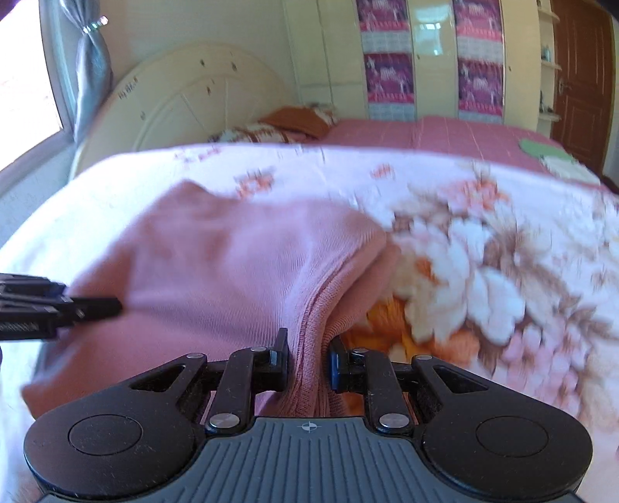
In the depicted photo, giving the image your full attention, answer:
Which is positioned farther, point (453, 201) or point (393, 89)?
point (393, 89)

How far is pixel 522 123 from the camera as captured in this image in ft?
5.307

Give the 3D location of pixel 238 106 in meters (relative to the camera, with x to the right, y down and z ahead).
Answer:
(-0.407, -0.904, 1.381)

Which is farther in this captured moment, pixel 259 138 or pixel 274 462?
pixel 259 138

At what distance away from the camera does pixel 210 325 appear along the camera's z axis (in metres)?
0.139

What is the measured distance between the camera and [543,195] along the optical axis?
9.27 inches

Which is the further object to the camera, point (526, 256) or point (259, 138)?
point (259, 138)

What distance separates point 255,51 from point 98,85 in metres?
1.223

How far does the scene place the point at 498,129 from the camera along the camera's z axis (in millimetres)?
1254

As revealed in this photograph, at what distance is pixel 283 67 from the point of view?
1.792m

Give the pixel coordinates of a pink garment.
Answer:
(232, 267)

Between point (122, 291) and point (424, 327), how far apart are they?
188 millimetres

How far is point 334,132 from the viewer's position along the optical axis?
1.494 meters

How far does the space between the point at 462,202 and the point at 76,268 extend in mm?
432

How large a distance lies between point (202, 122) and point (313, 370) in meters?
1.402

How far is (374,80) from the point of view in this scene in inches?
72.41

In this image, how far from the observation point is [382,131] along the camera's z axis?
4.680ft

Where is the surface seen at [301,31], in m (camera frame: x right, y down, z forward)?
(-0.078, -1.866, 1.691)
